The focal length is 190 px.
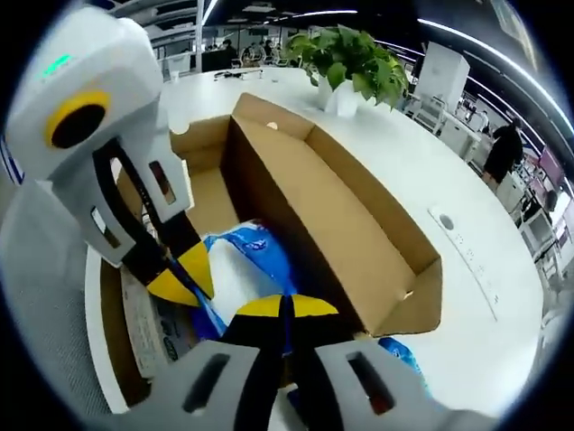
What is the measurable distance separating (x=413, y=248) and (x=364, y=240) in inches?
3.53

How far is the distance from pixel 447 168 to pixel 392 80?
0.322 m

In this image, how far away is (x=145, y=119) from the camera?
0.231 feet

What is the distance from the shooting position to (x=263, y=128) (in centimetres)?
25.7

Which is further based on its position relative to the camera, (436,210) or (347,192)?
(436,210)

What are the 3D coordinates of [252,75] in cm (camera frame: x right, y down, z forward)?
(-18.9, -76.0, 81.7)

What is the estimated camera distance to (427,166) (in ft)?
1.330

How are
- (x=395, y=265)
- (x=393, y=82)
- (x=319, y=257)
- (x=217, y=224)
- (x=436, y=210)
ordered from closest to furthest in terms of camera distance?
(x=319, y=257)
(x=395, y=265)
(x=217, y=224)
(x=436, y=210)
(x=393, y=82)

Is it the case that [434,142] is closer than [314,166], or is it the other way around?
[314,166]

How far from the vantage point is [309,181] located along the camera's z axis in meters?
0.194

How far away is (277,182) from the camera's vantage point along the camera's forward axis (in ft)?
0.493

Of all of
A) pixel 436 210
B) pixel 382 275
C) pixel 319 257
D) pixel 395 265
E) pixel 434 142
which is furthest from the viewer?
pixel 434 142

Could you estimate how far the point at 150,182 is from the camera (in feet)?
0.275

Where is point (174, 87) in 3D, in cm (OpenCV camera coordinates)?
(-65.0, -73.7, 76.7)

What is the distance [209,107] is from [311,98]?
387 millimetres

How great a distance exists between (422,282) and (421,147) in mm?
561

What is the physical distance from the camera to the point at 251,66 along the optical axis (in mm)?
4340

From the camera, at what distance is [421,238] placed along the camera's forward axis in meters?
0.185

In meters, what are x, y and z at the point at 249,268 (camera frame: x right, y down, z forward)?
(-0.029, 0.042, 0.142)

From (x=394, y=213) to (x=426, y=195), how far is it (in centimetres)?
18.9

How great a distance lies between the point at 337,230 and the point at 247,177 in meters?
0.119

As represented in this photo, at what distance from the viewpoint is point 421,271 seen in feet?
0.588

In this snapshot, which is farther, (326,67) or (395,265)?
(326,67)
